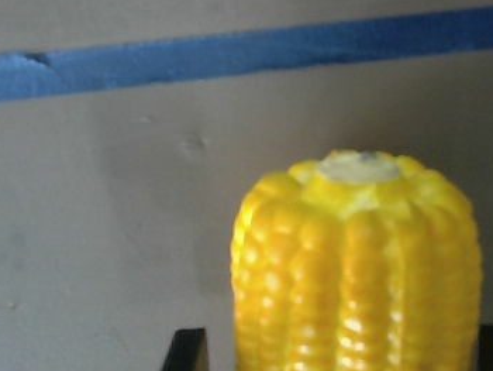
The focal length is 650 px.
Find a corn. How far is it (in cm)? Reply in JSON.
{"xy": [357, 253], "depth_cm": 11.8}
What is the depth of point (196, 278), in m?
0.168
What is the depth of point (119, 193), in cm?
15.9
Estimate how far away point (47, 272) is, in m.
0.165
